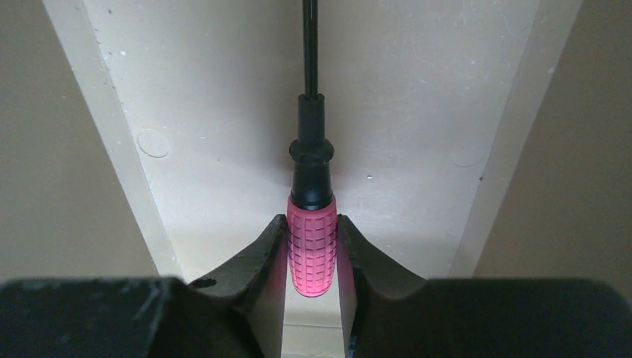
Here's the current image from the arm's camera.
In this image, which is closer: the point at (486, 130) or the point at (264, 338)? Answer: The point at (264, 338)
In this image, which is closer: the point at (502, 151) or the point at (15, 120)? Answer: The point at (15, 120)
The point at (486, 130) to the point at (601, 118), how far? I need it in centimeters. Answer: 4.6 centimetres
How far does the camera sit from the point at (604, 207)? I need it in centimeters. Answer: 9.8 centimetres
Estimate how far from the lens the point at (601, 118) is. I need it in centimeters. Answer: 10.0 centimetres
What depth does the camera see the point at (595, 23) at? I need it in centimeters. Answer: 10.4 centimetres
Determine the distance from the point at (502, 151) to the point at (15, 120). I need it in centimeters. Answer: 19.4 centimetres
